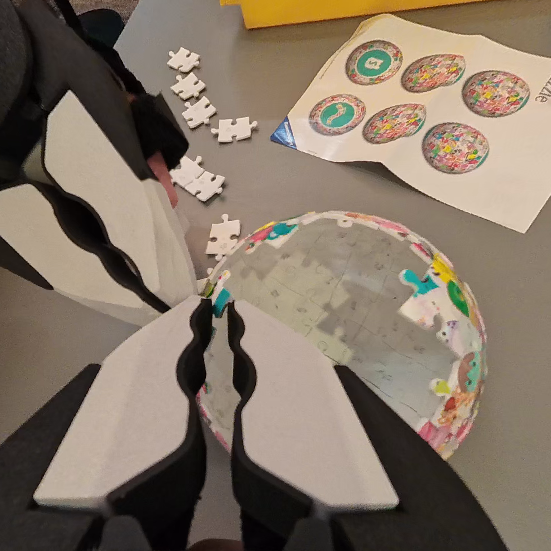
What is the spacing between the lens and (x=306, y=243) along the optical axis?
0.460 ft

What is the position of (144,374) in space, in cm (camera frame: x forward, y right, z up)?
(8.4, -3.3, -2.5)

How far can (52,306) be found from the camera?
11.32 inches

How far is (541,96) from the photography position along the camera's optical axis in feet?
1.068

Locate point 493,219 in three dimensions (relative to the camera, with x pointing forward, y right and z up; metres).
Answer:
(0.281, 0.144, 0.033)

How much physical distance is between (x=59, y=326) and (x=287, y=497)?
28.5 cm

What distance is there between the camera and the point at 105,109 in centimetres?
12.9

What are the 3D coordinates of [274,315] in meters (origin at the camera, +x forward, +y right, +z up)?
(0.130, -0.001, -0.015)

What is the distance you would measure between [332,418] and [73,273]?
0.113 meters

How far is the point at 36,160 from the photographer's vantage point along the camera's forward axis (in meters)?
0.151

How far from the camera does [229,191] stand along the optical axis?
12.72 inches

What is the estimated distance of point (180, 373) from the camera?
0.281 feet

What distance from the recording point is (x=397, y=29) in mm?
374

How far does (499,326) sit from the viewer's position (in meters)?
0.245
